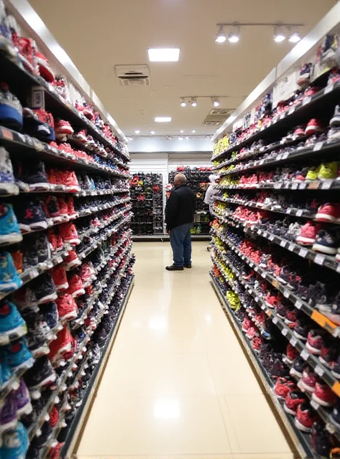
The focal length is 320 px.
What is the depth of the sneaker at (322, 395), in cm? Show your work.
Opposite edges: (314, 385), (335, 402)
Actual size across the line of sight ≈ 15.9 cm
Apparent size = √((335 - 314)² + (402 - 385)²) = 27 px
Depth = focal length × actual size / apparent size = 320 × 15.9 / 27 = 188.4 cm
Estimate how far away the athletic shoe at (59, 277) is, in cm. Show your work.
Opposite edges: (57, 265), (63, 290)
Actual size across the line of sight ≈ 18.1 cm
Apparent size = √((63 - 57)² + (290 - 265)²) = 26 px
Depth = focal length × actual size / apparent size = 320 × 18.1 / 26 = 222.8 cm
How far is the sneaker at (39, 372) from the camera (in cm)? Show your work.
Opposite edges: (24, 380), (52, 366)
Actual size across the line of sight ≈ 17.8 cm
Apparent size = √((52 - 24)² + (380 - 366)²) = 31 px
Depth = focal length × actual size / apparent size = 320 × 17.8 / 31 = 183.7 cm
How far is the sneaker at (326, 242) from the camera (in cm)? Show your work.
Opposite edges: (314, 241), (339, 247)
Actual size across the line of sight ≈ 16.4 cm
Apparent size = √((339 - 314)² + (247 - 241)²) = 26 px
Depth = focal length × actual size / apparent size = 320 × 16.4 / 26 = 201.8 cm
